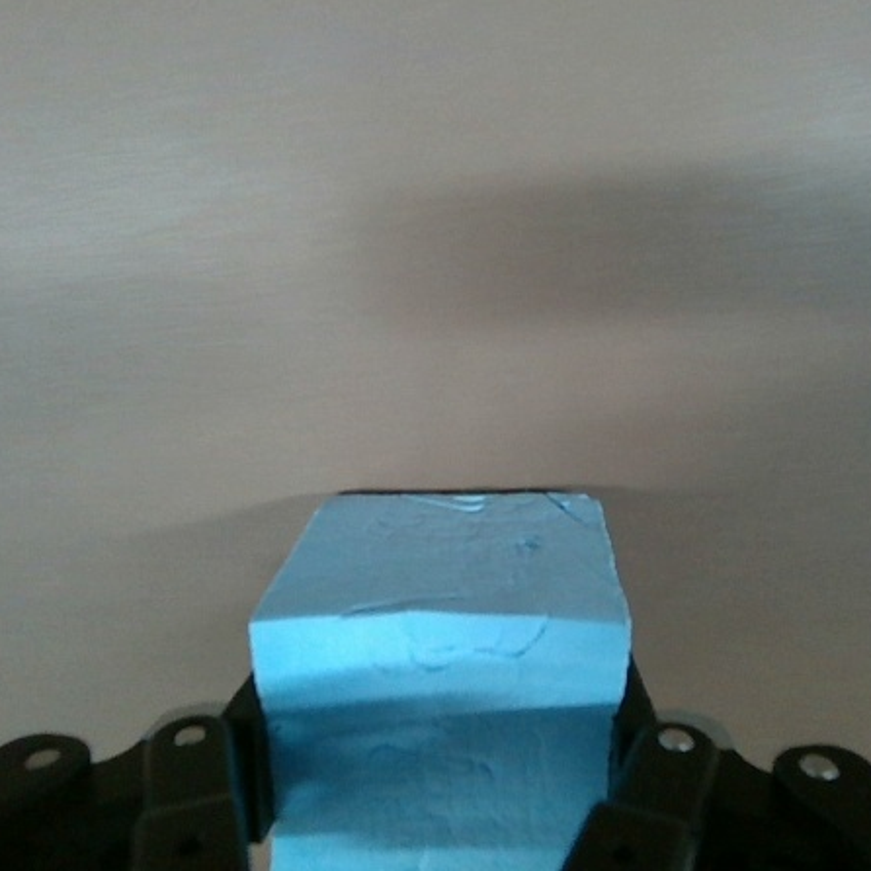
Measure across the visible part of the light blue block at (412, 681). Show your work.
True size: about 5.7 cm
Endpoints: (256, 681), (623, 681)
Size in the image = 623 - 256 = 367 px
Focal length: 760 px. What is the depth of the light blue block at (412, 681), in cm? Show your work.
Depth = focal length * true size / size in the image = 760 * 5.7 / 367 = 11.8 cm
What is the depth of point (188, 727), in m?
0.115
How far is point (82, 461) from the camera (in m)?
0.168
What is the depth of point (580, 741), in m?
0.121
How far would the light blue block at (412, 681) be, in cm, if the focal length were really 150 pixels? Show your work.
Depth = focal length * true size / size in the image = 150 * 5.7 / 367 = 2.3 cm
